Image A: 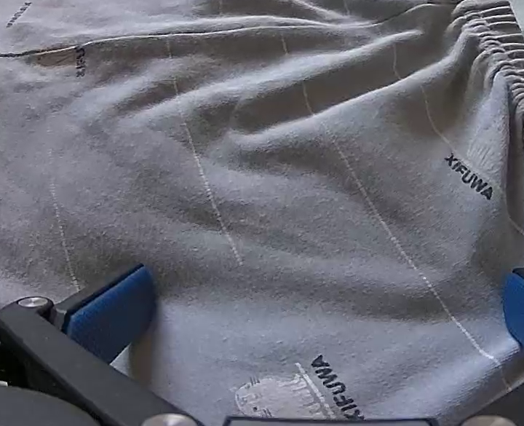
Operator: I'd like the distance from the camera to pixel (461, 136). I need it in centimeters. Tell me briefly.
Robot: About 15.8 cm.
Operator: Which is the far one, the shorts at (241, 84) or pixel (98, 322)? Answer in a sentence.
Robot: My answer is the shorts at (241, 84).
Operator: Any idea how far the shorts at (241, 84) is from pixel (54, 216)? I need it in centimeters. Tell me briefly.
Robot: Best guess: 7.4 cm.
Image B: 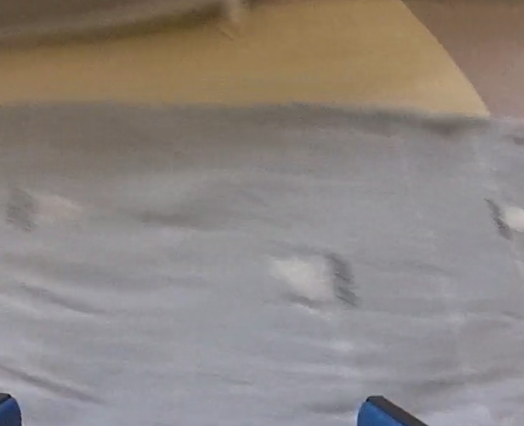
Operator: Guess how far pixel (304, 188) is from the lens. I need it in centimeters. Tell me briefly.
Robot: Approximately 20.6 cm.
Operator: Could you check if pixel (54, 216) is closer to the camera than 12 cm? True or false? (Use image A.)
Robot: false
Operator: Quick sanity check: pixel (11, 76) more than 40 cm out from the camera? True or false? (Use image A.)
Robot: false
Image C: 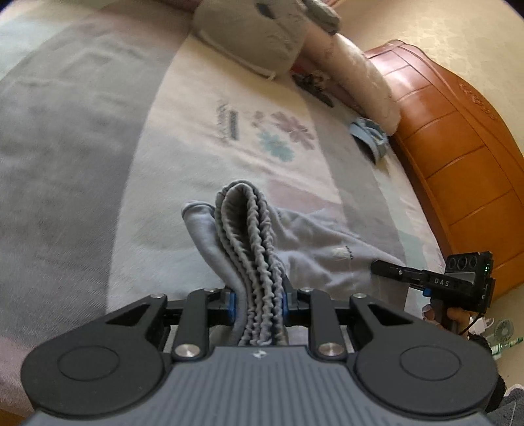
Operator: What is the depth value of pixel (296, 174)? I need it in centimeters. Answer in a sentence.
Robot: It's roughly 37.7 cm from the lens.
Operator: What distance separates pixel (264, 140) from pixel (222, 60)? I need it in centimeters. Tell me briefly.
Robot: ~24.8 cm
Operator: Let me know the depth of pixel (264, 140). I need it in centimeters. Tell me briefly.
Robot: About 37.1 cm from the camera.
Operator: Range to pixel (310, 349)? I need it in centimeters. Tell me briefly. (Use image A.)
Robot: Roughly 13.1 cm.
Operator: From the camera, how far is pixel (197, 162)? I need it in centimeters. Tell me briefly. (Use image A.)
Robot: Roughly 16.0 cm from the viewpoint.
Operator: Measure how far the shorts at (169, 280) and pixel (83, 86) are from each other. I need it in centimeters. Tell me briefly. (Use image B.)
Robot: approx 10.6 cm
